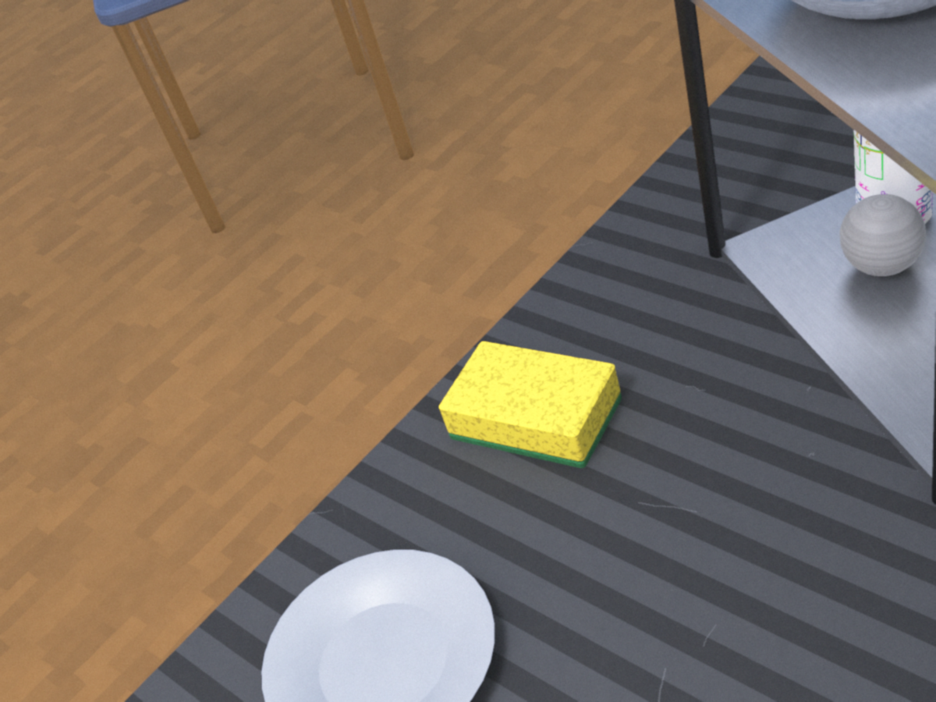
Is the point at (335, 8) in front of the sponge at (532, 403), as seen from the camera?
no
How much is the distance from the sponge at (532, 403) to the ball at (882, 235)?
26.2 centimeters
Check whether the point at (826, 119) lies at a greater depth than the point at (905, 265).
yes
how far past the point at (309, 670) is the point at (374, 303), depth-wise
124.3 centimeters
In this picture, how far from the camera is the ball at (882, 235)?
80.6 centimeters
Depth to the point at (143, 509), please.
174.4 centimeters
